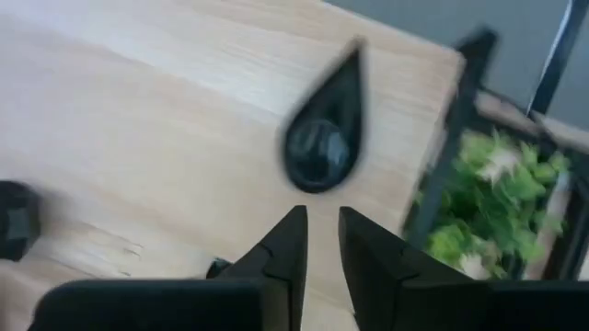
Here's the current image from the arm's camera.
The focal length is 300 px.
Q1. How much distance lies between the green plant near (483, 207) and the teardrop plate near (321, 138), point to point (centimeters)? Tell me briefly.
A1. 13.5 cm or so.

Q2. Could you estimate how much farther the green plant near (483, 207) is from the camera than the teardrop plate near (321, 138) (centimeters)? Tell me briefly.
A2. 3.6 cm more distance.

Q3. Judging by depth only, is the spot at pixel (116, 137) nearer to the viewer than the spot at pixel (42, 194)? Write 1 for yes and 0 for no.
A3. 1

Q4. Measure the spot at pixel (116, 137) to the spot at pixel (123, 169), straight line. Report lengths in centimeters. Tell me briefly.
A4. Approximately 2.4 cm.

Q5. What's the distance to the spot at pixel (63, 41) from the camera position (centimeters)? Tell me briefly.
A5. Estimated at 21.3 cm.

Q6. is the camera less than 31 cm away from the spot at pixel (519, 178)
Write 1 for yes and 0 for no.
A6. 1

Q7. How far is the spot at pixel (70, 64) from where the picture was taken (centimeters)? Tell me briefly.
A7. The depth is 21.3 cm.

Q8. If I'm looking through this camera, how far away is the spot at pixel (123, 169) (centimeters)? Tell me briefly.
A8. That's 20.9 cm.

